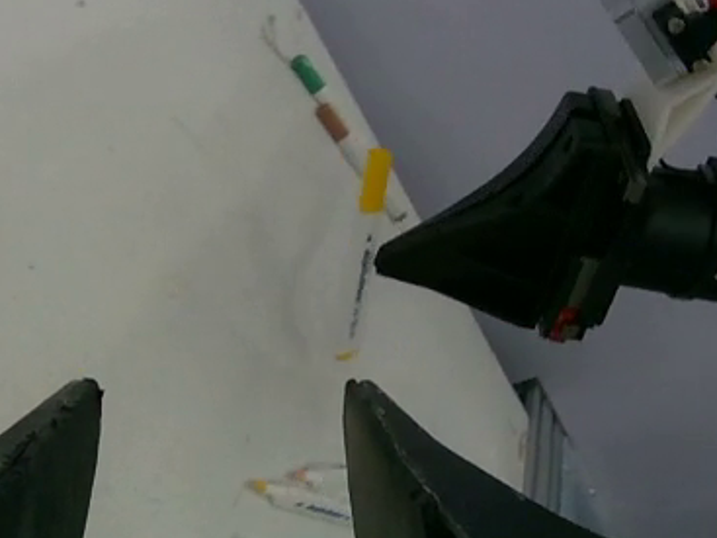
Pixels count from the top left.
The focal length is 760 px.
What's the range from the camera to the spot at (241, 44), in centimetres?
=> 52.1 centimetres.
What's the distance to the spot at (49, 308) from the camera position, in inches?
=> 11.7 inches.
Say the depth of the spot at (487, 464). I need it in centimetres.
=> 64.3 centimetres.
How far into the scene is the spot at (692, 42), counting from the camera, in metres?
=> 0.295 metres.
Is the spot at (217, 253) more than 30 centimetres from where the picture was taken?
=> Yes.
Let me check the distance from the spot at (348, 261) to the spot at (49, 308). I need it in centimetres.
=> 27.9 centimetres.
